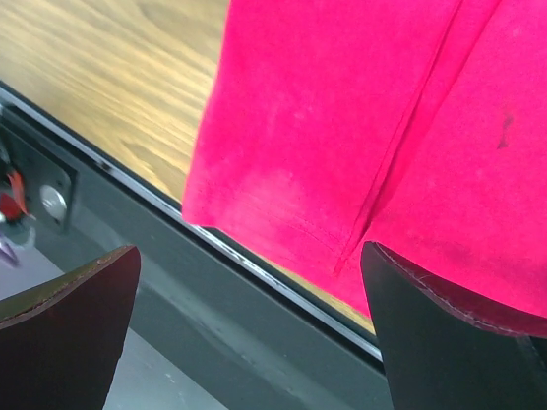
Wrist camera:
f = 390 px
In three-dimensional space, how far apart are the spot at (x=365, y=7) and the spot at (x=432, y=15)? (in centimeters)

about 2.9 centimetres

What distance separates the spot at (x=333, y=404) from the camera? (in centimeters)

about 26.2 centimetres

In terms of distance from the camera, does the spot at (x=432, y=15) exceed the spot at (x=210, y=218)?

nope

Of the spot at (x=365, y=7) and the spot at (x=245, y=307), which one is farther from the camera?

the spot at (x=245, y=307)

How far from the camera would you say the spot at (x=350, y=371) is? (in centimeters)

about 24.7 centimetres

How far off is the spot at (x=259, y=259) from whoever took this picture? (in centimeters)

about 25.4 centimetres

